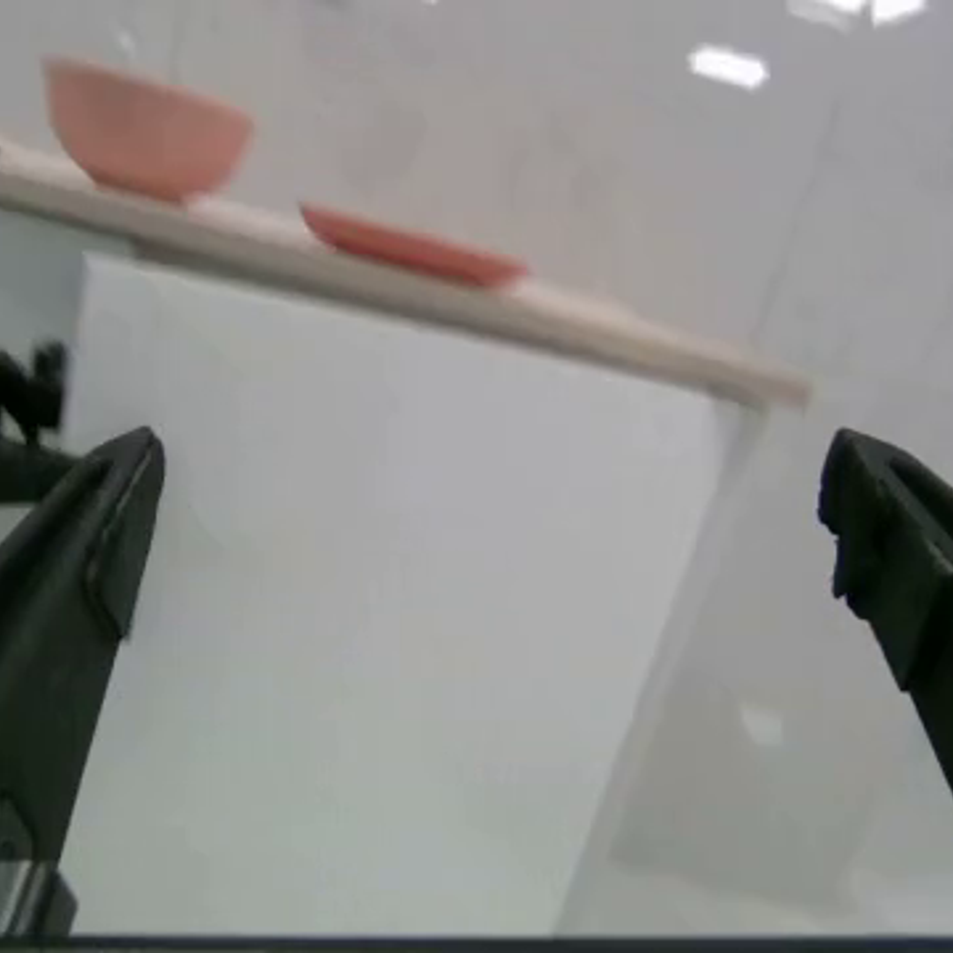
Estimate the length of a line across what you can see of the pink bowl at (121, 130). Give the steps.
Actual size: about 12.3 cm
Endpoints: (49, 111), (235, 162)
Size in pixels = sqrt((235 - 49)^2 + (162 - 111)^2) = 193 px
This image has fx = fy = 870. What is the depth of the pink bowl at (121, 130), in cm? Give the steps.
Distance = focal length * actual size / size in pixels = 870 * 12.3 / 193 = 55.4 cm
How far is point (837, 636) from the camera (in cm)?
120.3
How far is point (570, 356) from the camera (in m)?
0.529
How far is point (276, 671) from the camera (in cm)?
59.6
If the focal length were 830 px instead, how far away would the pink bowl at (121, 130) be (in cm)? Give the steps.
Distance = focal length * actual size / size in pixels = 830 * 12.3 / 193 = 52.9 cm
